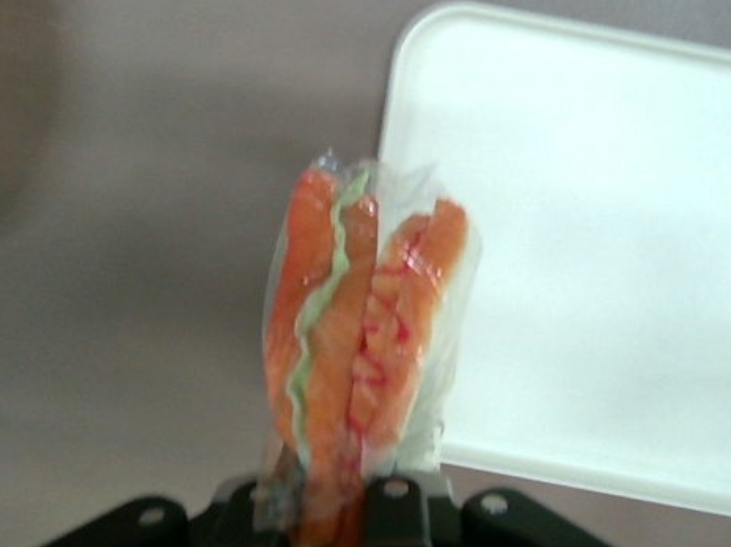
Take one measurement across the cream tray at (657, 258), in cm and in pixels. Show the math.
Physical span ≈ 27.0 cm
Edges: (611, 492), (693, 46)
Span in pixels = √((693 - 611)² + (492 - 46)²) = 453 px
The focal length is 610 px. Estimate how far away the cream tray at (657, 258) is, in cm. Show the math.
Distance = focal length · physical span / span in pixels = 610 · 27.0 / 453 = 36.4 cm
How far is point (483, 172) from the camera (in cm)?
33.2
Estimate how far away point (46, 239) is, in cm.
36.7
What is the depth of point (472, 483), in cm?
39.5
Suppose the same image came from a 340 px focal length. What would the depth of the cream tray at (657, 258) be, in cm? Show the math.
Distance = focal length · physical span / span in pixels = 340 · 27.0 / 453 = 20.3 cm
